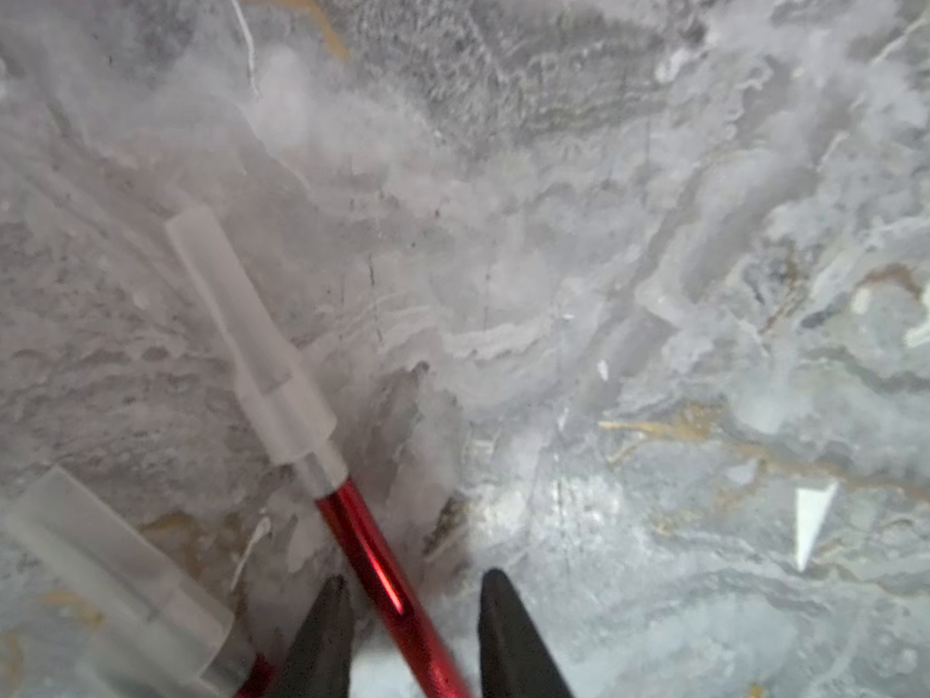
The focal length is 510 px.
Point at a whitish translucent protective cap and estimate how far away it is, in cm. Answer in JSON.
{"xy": [120, 573], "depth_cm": 9.0}
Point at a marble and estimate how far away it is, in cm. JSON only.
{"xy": [690, 205], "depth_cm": 10.0}
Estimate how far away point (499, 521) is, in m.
0.103
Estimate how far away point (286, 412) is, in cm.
9.3
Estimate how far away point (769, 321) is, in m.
0.106
